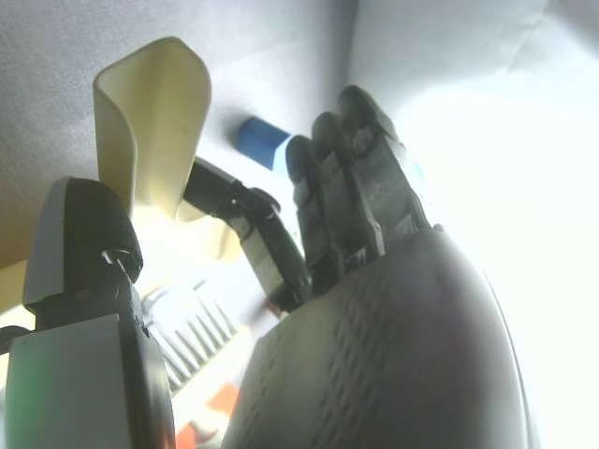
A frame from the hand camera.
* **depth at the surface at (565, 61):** 7.6in.
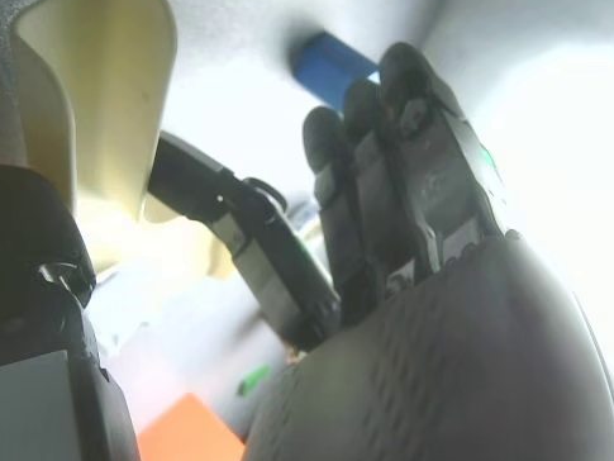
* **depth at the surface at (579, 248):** 12.2in.
